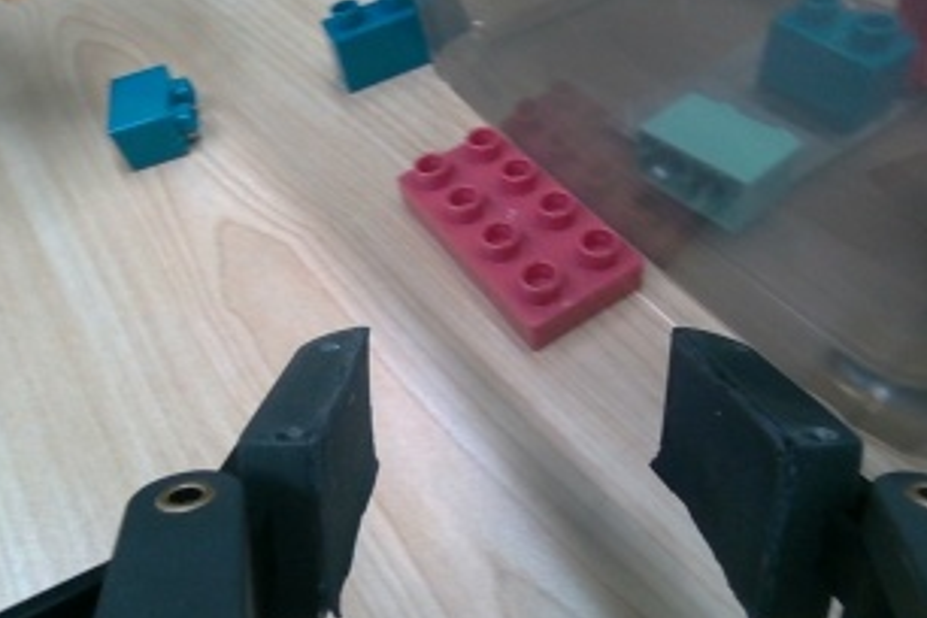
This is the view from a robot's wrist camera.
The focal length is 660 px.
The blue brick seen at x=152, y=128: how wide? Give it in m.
~0.027m
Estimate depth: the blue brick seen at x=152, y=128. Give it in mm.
~202mm
